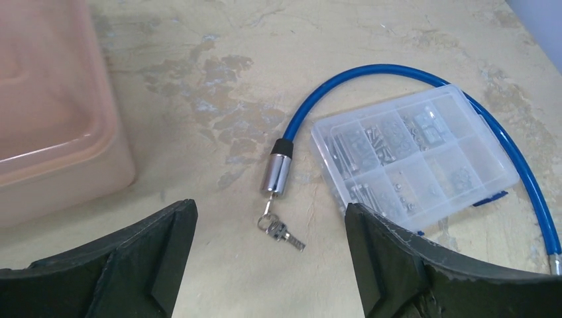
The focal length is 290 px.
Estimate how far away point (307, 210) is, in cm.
29.4
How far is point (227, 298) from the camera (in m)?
0.25
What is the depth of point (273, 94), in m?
0.34
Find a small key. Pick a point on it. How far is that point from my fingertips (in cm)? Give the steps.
Where the fingertips would meet: at (270, 208), depth: about 14.8 cm
Small key: at (276, 231), depth: about 27.8 cm
Ahead = object depth - fingertip depth = 27.8 - 14.8 = 13.0 cm
Right of the fingertips: about -0.1 cm
Down from the fingertips: about 4.4 cm
Straight-line distance = sqrt(ahead^2 + right^2 + down^2) = sqrt(13.0^2 + (-0.1)^2 + 4.4^2) = 13.7 cm
